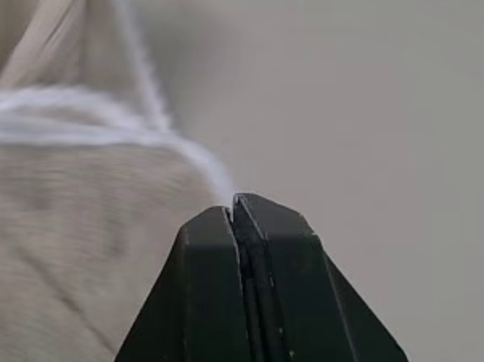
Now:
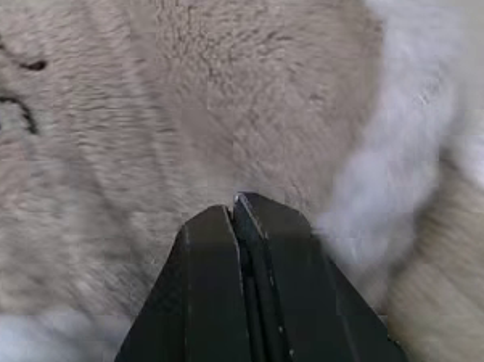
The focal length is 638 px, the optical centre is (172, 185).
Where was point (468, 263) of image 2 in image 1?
hidden
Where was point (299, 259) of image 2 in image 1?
on the gripper
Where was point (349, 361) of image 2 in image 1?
on the gripper
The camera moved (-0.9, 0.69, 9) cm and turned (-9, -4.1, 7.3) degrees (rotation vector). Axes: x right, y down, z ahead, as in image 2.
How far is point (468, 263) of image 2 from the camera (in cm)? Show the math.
In image 1: hidden, so can't triangulate
Estimated depth ≈ 8.4 cm
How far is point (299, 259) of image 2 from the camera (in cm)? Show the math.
In image 1: it moves with the camera, so can't triangulate
Estimated depth ≈ 7.2 cm
